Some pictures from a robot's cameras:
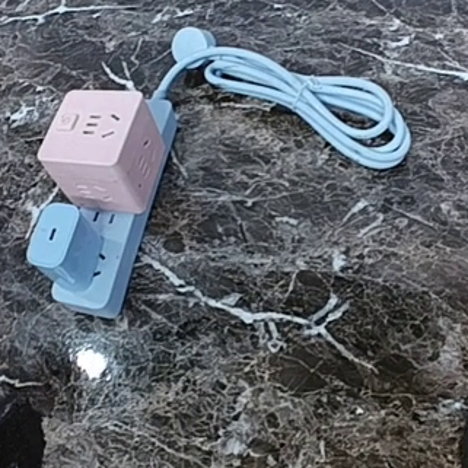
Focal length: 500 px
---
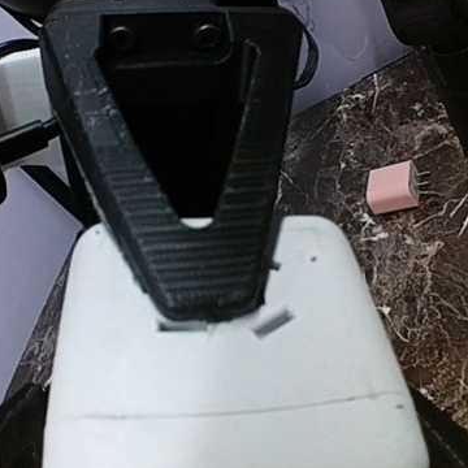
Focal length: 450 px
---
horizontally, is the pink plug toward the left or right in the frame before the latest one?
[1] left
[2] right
[1]
